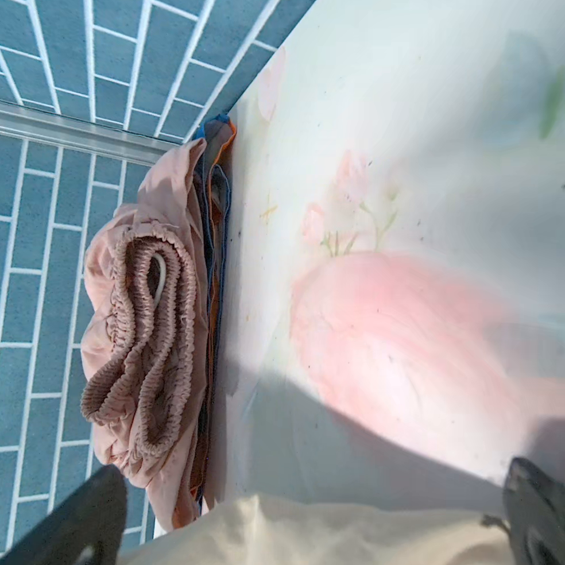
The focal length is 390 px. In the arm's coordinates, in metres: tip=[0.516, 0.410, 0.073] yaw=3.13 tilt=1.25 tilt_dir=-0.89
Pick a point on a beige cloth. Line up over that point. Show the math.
Beige cloth: at (144, 343)
Where the gripper would land: (454, 465)
Error right in the image ~ -0.225 m
Error up in the image ~ 0.060 m
Image right, in the arm's axes = (cos(yaw), sin(yaw)) = (cos(3.13), sin(3.13)) = (-1.000, 0.012)
Image up, in the arm's axes = (-sin(yaw), cos(yaw)) = (-0.012, -1.000)
Move = error right * image right + error up * image up = -0.225 * (-1.000, 0.012) + 0.060 * (-0.012, -1.000) = (0.224, -0.063) m
New position = tip + move = (0.516, 0.410) + (0.224, -0.063) = (0.740, 0.347) m
Distance to move = sqrt(0.224**2 + (-0.063)**2) = 0.233 m
Lined up already (within 0.02 m)? 0.233 >= 0.02, so no
